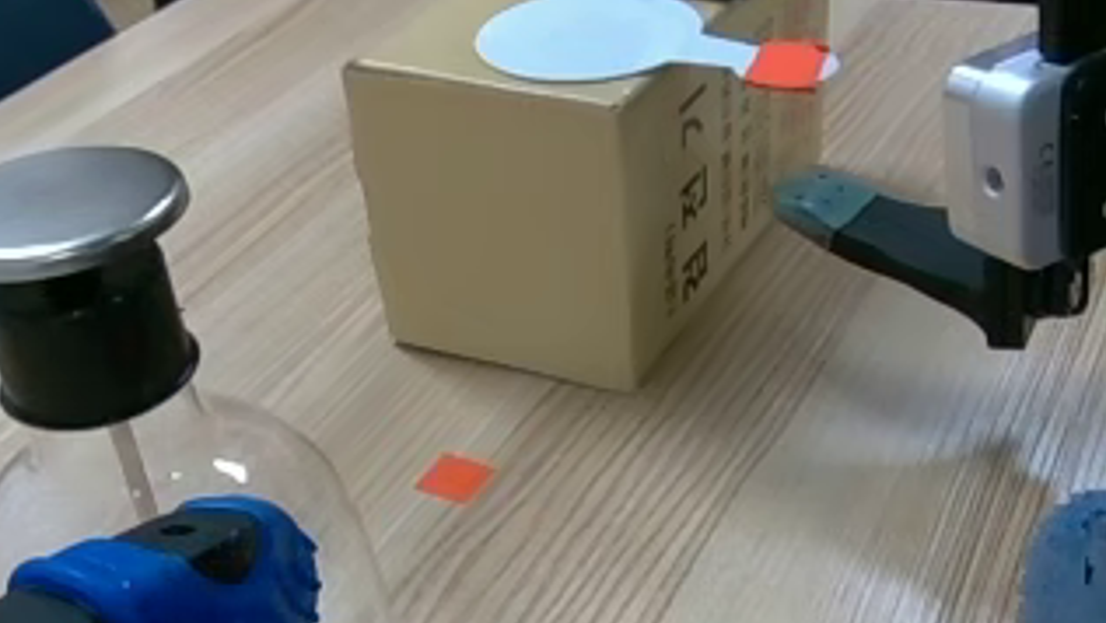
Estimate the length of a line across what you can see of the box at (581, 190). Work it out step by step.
Physical size: about 13.2 cm
Opposite edges: (417, 20), (697, 310)
Size in the image = sqrt((697 - 417)^2 + (310 - 20)^2) = 403 px
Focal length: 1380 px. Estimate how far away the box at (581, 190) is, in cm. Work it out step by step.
Distance = focal length * physical size / size in the image = 1380 * 13.2 / 403 = 45.2 cm
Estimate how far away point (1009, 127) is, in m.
0.280
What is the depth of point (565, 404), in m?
0.451
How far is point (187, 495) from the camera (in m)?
0.280
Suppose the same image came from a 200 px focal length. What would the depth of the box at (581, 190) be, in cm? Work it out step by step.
Distance = focal length * physical size / size in the image = 200 * 13.2 / 403 = 6.6 cm
